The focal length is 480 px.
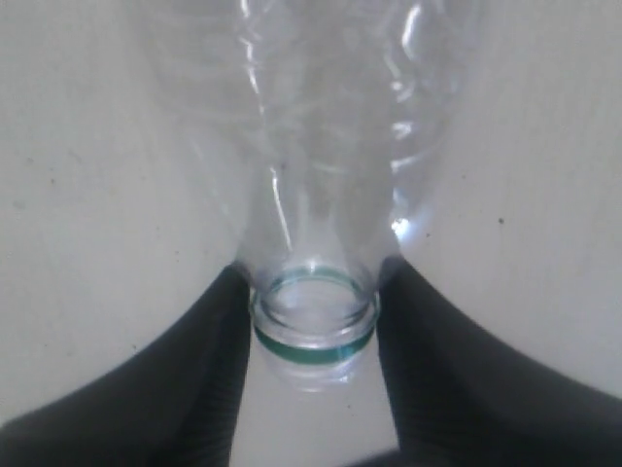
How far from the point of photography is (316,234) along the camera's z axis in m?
0.149

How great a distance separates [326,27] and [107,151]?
2.85 inches

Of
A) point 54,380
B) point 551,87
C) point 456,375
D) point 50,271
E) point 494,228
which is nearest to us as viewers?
point 456,375

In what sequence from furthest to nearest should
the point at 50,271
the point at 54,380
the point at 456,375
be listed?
the point at 54,380 > the point at 50,271 > the point at 456,375

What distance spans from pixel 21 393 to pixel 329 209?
0.151 meters

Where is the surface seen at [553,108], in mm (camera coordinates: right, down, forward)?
(63, -27, 125)

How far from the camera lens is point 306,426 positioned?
0.630 feet

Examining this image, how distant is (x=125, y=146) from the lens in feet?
0.459

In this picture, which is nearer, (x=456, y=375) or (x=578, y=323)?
(x=456, y=375)

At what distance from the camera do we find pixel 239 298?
116 millimetres

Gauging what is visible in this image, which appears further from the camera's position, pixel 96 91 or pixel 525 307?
pixel 525 307

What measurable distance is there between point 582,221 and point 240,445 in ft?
0.507

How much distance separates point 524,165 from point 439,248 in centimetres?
3.4

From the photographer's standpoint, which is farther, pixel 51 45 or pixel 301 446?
pixel 301 446

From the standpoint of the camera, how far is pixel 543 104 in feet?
0.409

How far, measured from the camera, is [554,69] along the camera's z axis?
0.395 feet

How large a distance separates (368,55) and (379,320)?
69 millimetres

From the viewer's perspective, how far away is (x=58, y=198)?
150 mm

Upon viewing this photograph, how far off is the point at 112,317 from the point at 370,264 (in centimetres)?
9.4

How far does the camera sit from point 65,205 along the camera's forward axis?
0.496 ft

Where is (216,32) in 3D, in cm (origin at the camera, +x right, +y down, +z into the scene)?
(-2.4, -4.6, 12.3)

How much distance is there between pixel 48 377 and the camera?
0.619ft

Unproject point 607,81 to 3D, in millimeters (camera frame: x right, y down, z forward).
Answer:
(75, -33, 121)
